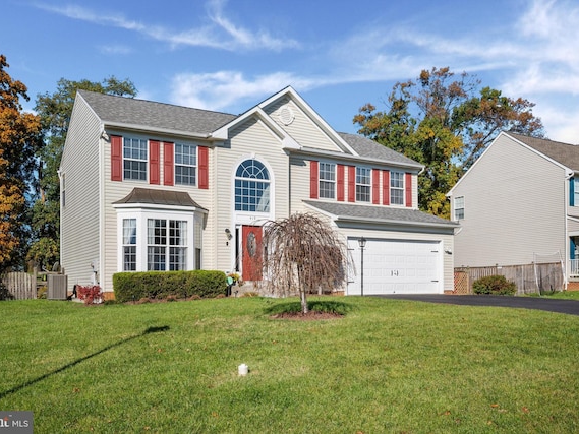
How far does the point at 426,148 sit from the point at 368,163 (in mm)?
12838

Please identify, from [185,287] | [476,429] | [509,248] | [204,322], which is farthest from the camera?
[509,248]

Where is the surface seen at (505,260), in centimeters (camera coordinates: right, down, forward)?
(1096, 222, 3022)

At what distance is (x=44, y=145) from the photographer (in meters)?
32.2

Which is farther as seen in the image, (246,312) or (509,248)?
(509,248)

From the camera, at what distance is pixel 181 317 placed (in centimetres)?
1262

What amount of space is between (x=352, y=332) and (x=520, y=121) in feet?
118

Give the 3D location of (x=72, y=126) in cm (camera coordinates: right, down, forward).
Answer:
(-872, -364, 2387)

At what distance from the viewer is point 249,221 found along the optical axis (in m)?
21.2

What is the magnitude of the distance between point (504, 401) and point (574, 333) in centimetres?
446

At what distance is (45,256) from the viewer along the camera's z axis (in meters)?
31.9

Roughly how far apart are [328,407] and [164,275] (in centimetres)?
1222

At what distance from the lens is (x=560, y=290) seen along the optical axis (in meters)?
26.2

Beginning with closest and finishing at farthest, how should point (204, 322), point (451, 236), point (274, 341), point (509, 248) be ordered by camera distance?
point (274, 341) → point (204, 322) → point (451, 236) → point (509, 248)

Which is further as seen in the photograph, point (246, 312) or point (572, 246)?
point (572, 246)

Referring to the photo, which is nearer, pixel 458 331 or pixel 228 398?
pixel 228 398

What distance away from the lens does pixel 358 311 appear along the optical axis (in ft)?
43.9

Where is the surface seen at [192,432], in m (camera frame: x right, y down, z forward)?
(-0.94, 2.10, 5.77)

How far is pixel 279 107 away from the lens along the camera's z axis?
76.2 feet

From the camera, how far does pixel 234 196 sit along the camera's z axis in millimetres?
20995

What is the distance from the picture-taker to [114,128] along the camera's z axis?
19.2 meters

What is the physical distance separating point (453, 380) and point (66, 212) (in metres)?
20.4

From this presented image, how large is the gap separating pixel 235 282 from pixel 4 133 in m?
13.6
